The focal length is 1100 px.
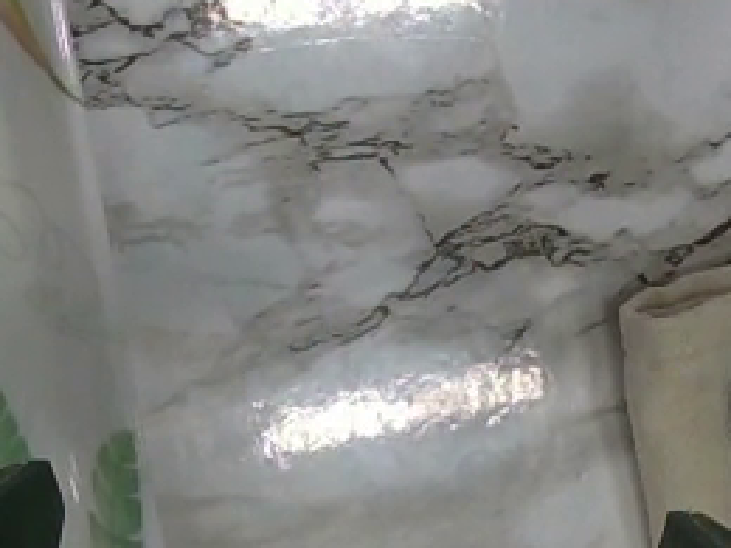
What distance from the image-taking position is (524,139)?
22.4cm

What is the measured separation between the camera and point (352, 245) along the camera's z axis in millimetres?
215

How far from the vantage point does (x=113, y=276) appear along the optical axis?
0.198 m

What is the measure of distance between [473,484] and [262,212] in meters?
0.074

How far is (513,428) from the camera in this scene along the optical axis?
23.3 centimetres

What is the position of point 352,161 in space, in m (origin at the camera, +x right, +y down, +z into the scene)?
(-0.002, -0.021, 0.213)

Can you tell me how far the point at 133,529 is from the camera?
0.205 metres

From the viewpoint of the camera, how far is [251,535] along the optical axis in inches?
8.56

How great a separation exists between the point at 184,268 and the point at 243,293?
12 mm

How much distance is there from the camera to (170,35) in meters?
0.198

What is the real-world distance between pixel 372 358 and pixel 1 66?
0.086 metres

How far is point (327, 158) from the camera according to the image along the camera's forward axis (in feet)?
0.693

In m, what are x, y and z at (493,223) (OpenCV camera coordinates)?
(0.026, -0.010, 0.224)

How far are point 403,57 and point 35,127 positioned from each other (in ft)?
0.227

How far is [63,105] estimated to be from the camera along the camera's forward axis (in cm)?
17.6

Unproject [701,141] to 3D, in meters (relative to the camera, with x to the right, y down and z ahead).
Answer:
(0.072, -0.028, 0.237)

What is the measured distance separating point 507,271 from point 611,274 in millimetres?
25

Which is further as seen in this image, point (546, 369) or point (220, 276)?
point (546, 369)

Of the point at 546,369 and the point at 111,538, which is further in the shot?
the point at 546,369

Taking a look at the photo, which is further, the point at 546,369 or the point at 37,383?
the point at 546,369

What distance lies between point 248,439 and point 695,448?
3.71 inches
